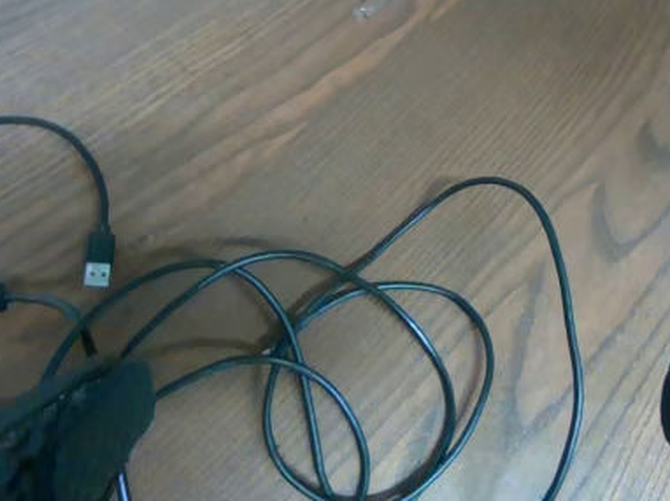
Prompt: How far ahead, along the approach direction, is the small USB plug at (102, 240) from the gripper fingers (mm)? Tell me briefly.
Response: About 205 millimetres.

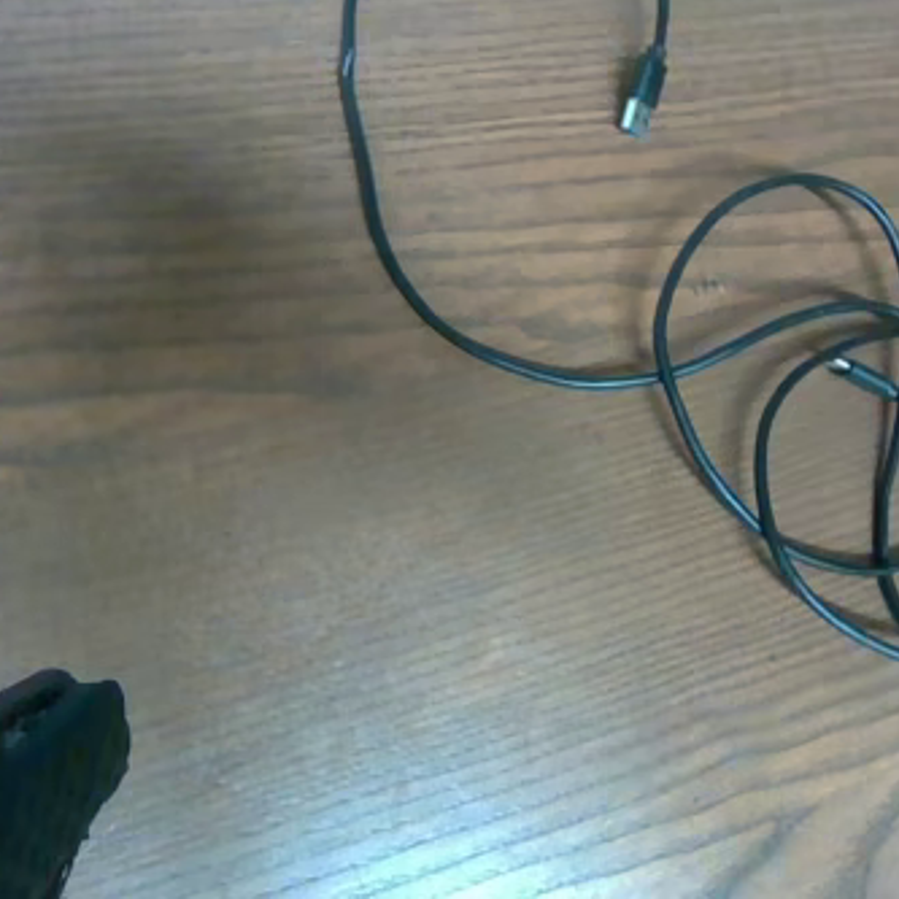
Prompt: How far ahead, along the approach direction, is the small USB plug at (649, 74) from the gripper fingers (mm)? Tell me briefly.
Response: About 305 millimetres.

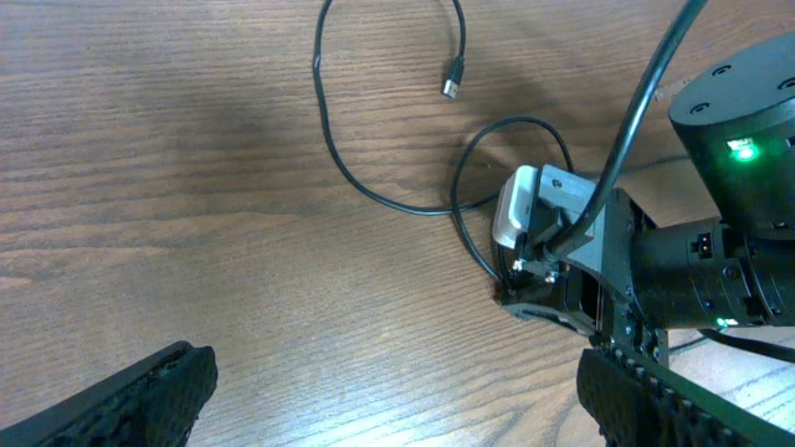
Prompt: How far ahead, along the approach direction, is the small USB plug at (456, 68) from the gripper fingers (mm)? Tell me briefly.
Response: About 306 millimetres.

